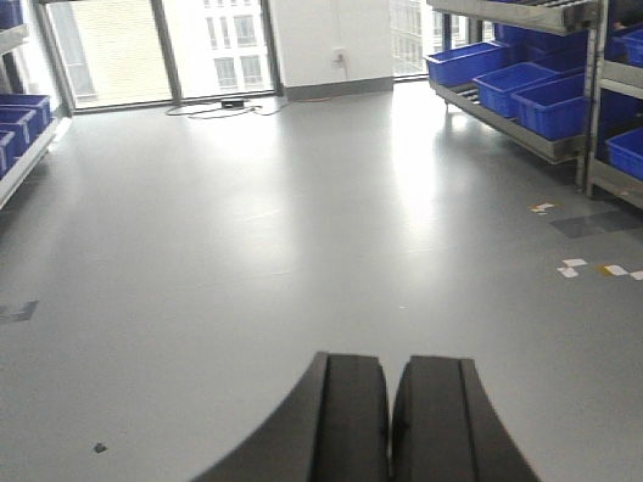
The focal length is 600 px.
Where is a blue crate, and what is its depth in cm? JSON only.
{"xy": [451, 67], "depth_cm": 375.2}
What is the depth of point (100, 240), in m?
2.435
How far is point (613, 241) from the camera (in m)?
2.177
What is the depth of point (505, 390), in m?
1.487
